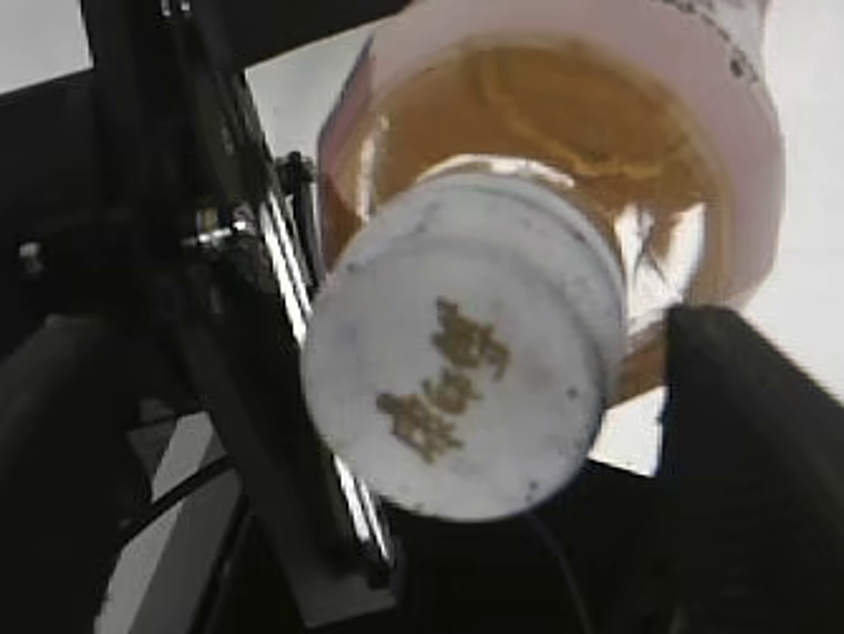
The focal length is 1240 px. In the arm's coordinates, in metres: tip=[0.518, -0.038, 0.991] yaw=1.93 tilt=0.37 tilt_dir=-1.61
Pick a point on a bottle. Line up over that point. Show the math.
Bottle: at (552, 152)
Where the gripper would land: (390, 406)
Error right in the image ≈ 0.011 m
Error up in the image ≈ 0.020 m
Image right, in the arm's axes = (cos(yaw), sin(yaw)) = (cos(1.93), sin(1.93)) = (-0.352, 0.936)
Image up, in the arm's axes = (-sin(yaw), cos(yaw)) = (-0.936, -0.352)
Move = error right × image right + error up × image up = 0.011 × (-0.352, 0.936) + 0.020 × (-0.936, -0.352) = (-0.023, 0.003) m
Goal = tip + move = (0.518, -0.038) + (-0.023, 0.003) = (0.495, -0.035) m
Length of the move = √((-0.023)² + 0.003²) = 0.023 m
Lined up to begin with (within 0.02 m)? 0.023 ≥ 0.02, so no
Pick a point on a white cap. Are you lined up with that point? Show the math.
White cap: at (466, 332)
Where the gripper would land: (390, 406)
Error right in the image ≈ 0.011 m
Error up in the image ≈ 0.014 m
Image right, in the arm's axes = (cos(yaw), sin(yaw)) = (cos(1.93), sin(1.93)) = (-0.352, 0.936)
Image up, in the arm's axes = (-sin(yaw), cos(yaw)) = (-0.936, -0.352)
Move = error right × image right + error up × image up = 0.011 × (-0.352, 0.936) + 0.014 × (-0.936, -0.352) = (-0.017, 0.005) m
Goal = tip + move = (0.518, -0.038) + (-0.017, 0.005) = (0.501, -0.033) m
Length of the move = √((-0.017)² + 0.005²) = 0.018 m
Lined up (within 0.02 m)? 0.018 < 0.02, so yes
